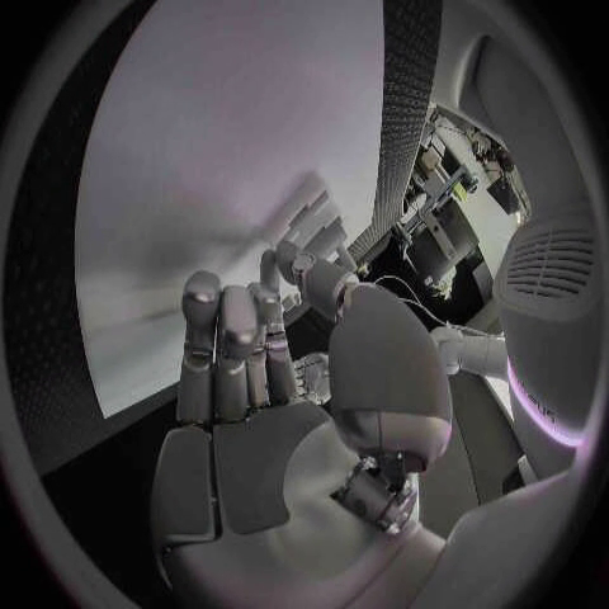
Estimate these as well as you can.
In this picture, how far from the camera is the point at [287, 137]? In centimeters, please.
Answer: 6.9 cm
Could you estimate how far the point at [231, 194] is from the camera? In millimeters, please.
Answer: 76 mm
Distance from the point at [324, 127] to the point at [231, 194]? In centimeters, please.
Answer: 6.0 cm
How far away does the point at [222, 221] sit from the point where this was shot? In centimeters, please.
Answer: 8.6 cm
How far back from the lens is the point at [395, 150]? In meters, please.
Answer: 0.150 m
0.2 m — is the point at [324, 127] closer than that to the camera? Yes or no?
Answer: yes
